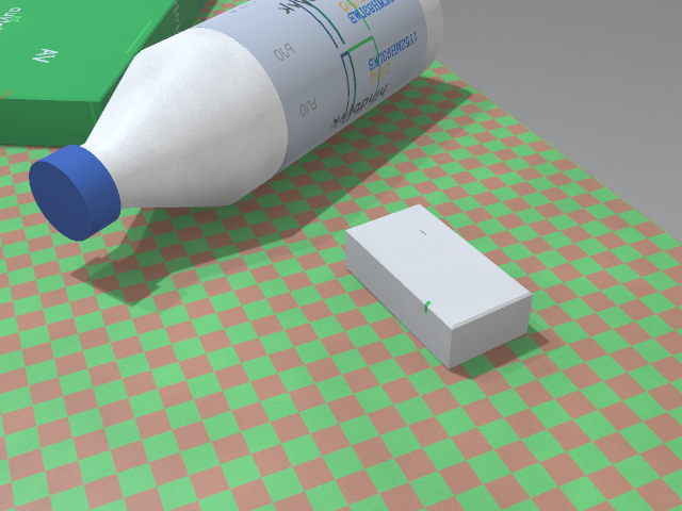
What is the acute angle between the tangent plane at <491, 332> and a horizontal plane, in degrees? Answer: Around 90°
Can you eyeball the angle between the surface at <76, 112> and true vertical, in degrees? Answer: Around 0°
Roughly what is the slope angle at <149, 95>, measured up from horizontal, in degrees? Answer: Around 28°
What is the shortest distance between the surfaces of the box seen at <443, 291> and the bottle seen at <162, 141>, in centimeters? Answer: Around 4.4 cm
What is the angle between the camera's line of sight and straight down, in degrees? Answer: Around 53°
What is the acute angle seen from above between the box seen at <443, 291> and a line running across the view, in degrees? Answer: Around 59°
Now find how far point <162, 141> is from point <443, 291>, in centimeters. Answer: Around 10.9 cm
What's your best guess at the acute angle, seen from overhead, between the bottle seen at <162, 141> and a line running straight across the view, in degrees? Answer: Around 55°
